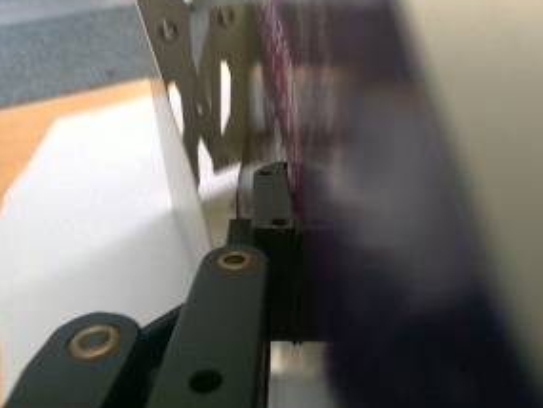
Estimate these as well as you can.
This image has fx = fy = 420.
How far off is pixel <35, 21> from the rack at <204, 90>? No need to be exact. Use a full sentence.
The segment joining the rack at <204, 90> and pixel <35, 21> has a length of 151 centimetres.
depth of the rack at <204, 90>
No need to be exact. Use a full sentence.
The rack at <204, 90> is at a depth of 24 centimetres.
Identify the one closer to the camera: pixel <223, 77> or pixel <35, 21>. Use a full sentence.
In this photo, of pixel <223, 77> and pixel <35, 21>, the one closer to the camera is pixel <223, 77>.
What's the camera's distance to pixel <248, 357>? No need to be exact. Use a full sentence.
Seen from the camera, pixel <248, 357> lies at a depth of 6 centimetres.
Say the depth of pixel <189, 37>. No need to be exact. Use a full sentence.
Pixel <189, 37> is at a depth of 21 centimetres.
How do pixel <210, 328> and pixel <37, 35> compare, which is closer to the camera? Use a full sentence.
Of the two, pixel <210, 328> and pixel <37, 35>, the one nearest the camera is pixel <210, 328>.
what depth is pixel <122, 246> at
No need to be exact. Use a full sentence.
From where the picture was taken, pixel <122, 246> is about 30 centimetres away.
